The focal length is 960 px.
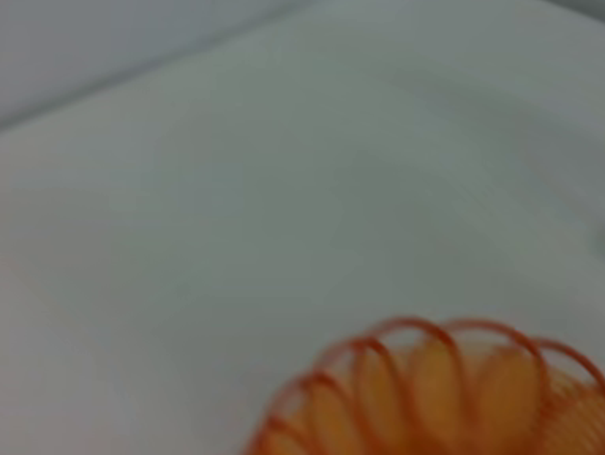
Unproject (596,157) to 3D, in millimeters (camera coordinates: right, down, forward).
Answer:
(196, -47, 646)

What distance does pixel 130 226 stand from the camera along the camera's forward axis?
1.532 feet

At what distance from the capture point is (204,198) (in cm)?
50.2

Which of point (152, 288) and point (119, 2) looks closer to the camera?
point (152, 288)

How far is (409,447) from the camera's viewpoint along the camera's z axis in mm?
366

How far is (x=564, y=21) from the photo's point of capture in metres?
0.859

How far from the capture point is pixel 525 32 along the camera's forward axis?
2.669 feet

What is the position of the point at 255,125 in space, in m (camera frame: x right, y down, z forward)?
(-0.028, -0.061, 0.578)

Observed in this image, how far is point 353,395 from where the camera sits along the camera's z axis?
1.152ft

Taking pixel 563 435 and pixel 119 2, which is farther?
pixel 119 2

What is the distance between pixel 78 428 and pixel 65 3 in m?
0.252

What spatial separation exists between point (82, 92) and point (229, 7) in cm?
14.1

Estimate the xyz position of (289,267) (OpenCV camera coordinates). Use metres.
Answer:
(-0.006, 0.020, 0.470)

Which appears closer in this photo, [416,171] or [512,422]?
[512,422]

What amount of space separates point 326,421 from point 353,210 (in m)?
0.200

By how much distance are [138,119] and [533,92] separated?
1.023 ft

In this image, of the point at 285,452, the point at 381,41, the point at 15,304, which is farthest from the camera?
the point at 381,41

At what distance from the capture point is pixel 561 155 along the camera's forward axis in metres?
0.636

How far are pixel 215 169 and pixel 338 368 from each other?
0.201 metres

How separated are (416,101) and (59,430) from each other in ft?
1.241

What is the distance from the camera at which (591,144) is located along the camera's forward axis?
2.168 feet

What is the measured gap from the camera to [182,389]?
387mm

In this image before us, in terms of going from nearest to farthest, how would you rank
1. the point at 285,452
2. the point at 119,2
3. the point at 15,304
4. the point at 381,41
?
1. the point at 285,452
2. the point at 15,304
3. the point at 119,2
4. the point at 381,41
